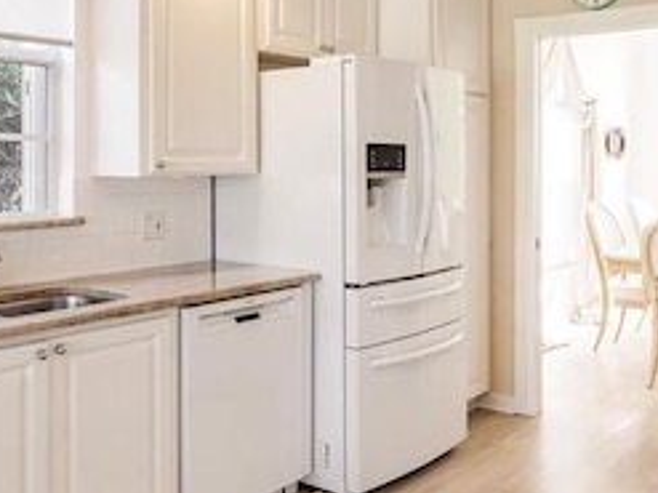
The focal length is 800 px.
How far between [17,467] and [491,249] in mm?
2635

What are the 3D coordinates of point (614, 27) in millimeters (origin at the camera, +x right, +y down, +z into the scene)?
(1382, -1061, 3720)

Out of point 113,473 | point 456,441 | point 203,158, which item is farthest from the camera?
point 456,441

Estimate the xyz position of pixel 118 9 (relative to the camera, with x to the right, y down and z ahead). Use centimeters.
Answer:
(-78, -89, 294)

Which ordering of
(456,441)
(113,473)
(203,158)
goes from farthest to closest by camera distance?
(456,441), (203,158), (113,473)

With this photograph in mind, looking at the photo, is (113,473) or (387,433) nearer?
(113,473)

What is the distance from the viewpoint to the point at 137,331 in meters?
2.61

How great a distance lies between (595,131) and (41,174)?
17.8ft

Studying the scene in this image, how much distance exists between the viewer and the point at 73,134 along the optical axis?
305 cm

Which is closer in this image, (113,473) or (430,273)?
(113,473)

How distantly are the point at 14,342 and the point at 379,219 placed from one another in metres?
1.53

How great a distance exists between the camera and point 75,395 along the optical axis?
8.07ft

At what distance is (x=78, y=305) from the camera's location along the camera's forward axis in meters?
2.80

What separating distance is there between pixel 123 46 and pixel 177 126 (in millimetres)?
352

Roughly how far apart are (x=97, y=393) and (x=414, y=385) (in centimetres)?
143

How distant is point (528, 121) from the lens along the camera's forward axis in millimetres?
4085

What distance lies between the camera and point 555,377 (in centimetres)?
499

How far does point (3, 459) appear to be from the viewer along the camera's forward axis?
2.30 meters

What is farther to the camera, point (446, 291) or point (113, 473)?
point (446, 291)

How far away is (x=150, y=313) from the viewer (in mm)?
2650

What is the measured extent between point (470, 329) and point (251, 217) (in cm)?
137

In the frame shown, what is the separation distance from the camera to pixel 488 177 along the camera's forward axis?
165 inches

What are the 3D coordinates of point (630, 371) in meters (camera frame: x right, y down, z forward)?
(1.89, 0.77, 5.03)
